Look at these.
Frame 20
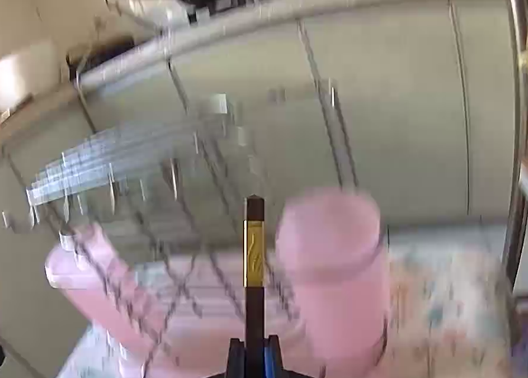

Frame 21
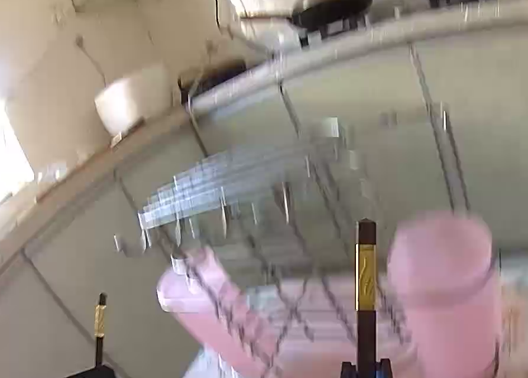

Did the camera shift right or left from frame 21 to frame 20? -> right
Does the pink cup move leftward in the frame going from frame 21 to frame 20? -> yes
